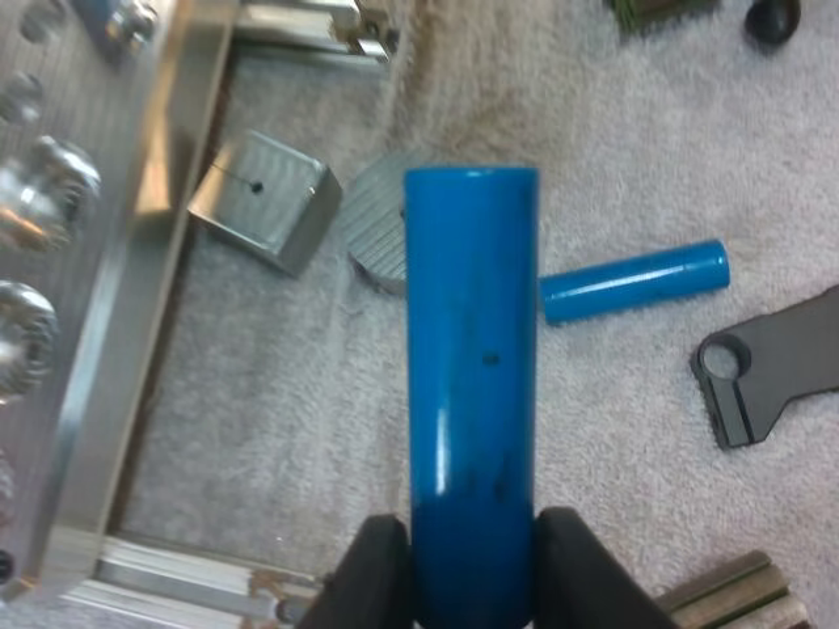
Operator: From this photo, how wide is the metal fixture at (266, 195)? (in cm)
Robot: 5 centimeters
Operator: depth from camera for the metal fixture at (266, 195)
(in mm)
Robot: 295 millimeters
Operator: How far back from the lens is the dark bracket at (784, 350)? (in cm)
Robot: 27 centimeters
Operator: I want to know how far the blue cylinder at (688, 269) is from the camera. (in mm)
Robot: 279 millimeters
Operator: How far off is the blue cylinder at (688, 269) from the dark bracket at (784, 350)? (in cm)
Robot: 4 centimeters
